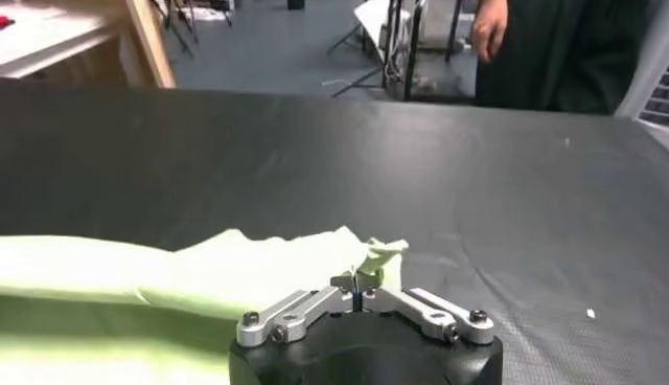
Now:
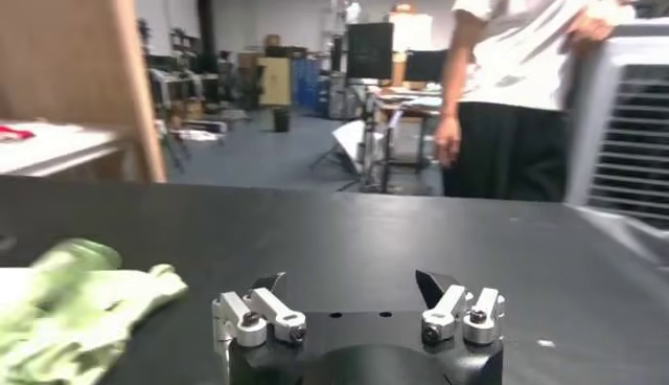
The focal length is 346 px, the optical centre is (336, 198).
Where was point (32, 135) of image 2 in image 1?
[11, 22]
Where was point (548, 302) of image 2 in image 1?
[596, 255]
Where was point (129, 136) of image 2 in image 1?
[120, 20]
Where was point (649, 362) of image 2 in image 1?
out of view
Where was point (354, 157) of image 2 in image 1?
[377, 42]
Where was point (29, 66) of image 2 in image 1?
out of view
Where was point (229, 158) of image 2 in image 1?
[240, 42]
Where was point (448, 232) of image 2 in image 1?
[485, 157]
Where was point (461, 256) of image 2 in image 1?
[498, 190]
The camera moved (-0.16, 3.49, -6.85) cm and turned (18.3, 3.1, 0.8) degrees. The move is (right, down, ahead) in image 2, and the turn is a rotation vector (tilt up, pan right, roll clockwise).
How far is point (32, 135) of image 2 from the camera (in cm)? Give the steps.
Same point in image 1: (11, 22)
Lens distortion: small
Corrected for the turn = (11, 22) rotated by (-18.3, -3.1, -0.8) degrees = (8, 144)
Disparity in x = 8 - 32 = -24 px
Pixels from centre = 8 - 336 = -328 px
Depth = (focal length · move right - pixels from centre · move ahead) / disparity = (346 · (-0.16) - (-328) · (-6.85)) / (-24) = (-55.36 - 2246.8) / (-24) = -2302.16 / (-24) = 95.9 cm
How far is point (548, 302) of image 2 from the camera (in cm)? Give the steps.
Same point in image 1: (596, 255)
Lens distortion: small
Corrected for the turn = (596, 255) rotated by (-18.3, -3.1, -0.8) degrees = (595, 370)
Disparity in y = 370 - 302 = 68 px
Pixels from centre = 370 - 198 = 172 px
Depth = (focal length · move down - pixels from centre · move ahead) / disparity = (346 · 3.49 - 172 · (-6.85)) / 68 = (1207.54 - (-1178.2)) / 68 = 2385.74 / 68 = 35.1 cm
